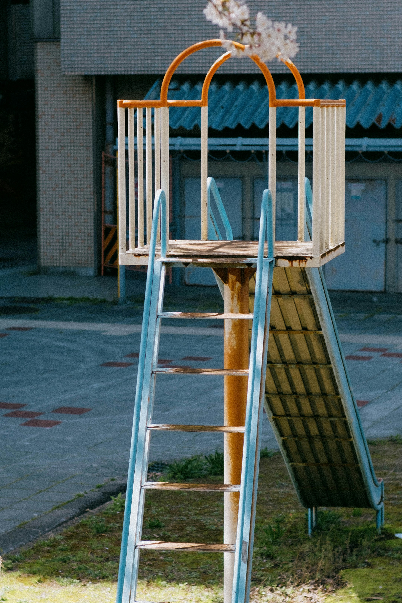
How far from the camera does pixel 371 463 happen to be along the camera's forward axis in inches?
337

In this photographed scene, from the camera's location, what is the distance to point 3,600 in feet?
25.1

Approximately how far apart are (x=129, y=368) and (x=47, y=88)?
923 cm

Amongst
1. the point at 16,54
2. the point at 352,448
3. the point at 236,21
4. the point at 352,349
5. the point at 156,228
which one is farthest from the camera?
the point at 16,54

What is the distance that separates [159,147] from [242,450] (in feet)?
5.47

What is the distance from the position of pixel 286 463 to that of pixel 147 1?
14353 millimetres

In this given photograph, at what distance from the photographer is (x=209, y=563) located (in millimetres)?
8500

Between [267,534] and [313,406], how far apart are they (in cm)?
151

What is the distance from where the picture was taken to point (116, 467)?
1078 centimetres

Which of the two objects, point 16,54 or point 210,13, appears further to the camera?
point 16,54

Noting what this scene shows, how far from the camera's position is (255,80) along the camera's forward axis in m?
21.4

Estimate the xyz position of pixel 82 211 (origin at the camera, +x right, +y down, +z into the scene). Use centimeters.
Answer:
(-212, -161, 2272)

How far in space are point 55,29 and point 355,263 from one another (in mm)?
7013

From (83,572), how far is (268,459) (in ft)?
11.1

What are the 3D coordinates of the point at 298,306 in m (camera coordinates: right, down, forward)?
(0.54, 0.03, 6.91)

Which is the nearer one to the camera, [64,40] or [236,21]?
[236,21]

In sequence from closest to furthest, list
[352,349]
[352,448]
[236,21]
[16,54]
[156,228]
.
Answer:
[236,21] → [156,228] → [352,448] → [352,349] → [16,54]

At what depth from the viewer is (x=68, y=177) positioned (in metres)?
22.8

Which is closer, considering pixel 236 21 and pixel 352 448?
pixel 236 21

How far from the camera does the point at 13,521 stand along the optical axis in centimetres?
930

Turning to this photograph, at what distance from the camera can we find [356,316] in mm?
18711

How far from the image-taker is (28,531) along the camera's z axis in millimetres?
9049

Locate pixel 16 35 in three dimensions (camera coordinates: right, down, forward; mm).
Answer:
(-4015, -5782, 27580)
